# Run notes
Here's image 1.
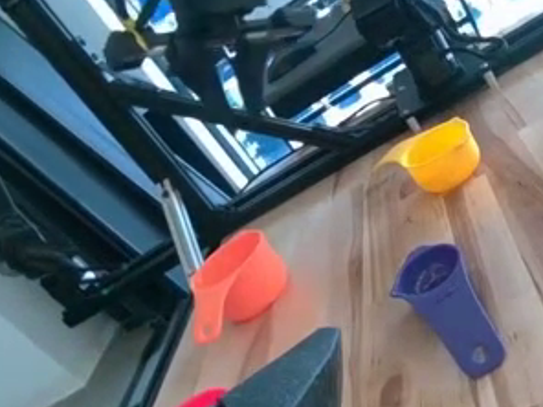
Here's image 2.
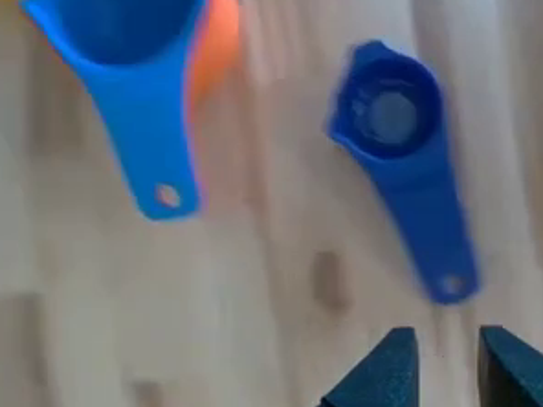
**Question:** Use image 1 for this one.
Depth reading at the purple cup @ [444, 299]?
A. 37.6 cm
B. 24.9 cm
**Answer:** A.

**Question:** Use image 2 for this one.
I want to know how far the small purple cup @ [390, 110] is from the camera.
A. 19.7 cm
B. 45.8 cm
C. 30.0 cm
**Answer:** C.

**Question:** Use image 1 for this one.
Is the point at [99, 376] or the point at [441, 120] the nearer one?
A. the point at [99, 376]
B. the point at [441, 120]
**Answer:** B.

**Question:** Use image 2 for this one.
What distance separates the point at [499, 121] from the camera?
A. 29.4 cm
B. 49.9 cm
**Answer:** A.

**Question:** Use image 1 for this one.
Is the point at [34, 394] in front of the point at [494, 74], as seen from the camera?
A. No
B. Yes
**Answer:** A.

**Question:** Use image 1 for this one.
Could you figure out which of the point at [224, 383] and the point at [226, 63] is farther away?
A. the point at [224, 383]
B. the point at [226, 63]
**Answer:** B.

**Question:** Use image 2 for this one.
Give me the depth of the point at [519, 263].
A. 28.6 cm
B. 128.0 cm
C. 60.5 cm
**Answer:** A.

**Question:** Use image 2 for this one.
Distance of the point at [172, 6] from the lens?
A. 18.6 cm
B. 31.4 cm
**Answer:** B.

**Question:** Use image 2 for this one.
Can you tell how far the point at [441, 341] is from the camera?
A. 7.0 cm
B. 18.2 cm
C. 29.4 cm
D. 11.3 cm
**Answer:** C.

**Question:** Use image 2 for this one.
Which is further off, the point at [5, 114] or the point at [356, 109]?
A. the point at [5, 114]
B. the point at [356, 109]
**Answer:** A.

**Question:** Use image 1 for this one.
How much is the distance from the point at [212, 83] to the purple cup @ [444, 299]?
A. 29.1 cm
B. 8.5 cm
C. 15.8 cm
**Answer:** A.

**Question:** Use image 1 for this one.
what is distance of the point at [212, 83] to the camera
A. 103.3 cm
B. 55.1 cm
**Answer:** B.

